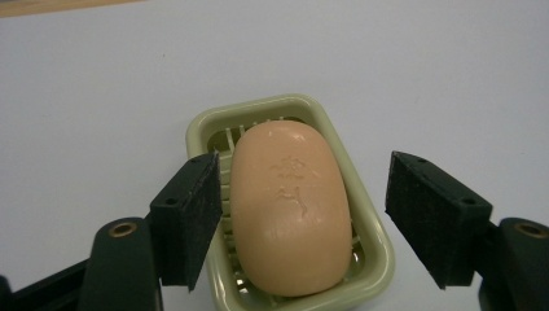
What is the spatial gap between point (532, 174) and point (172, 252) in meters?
0.23

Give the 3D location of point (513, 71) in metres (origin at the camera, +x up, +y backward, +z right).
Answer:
(0.073, -0.245, 0.212)

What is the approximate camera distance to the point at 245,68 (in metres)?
0.23

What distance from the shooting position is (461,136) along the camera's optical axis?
204 millimetres

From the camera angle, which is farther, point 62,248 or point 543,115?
point 543,115

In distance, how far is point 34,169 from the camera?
0.580 feet

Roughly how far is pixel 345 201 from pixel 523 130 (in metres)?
0.18

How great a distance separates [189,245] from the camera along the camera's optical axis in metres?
0.07

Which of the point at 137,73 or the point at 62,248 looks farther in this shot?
the point at 137,73

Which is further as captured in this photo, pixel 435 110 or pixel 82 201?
pixel 435 110

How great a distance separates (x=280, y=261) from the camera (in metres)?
0.11

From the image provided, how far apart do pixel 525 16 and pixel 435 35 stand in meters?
0.12

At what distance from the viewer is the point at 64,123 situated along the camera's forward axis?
0.20 meters

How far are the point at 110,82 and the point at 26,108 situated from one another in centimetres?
5.9

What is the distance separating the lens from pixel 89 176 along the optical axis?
17.5 cm

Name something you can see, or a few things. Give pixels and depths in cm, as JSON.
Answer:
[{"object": "soap bar", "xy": [291, 202], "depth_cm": 12.2}]

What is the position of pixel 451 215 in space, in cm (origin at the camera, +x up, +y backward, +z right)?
(-1.5, -6.7, 4.3)

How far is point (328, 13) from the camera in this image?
282 millimetres
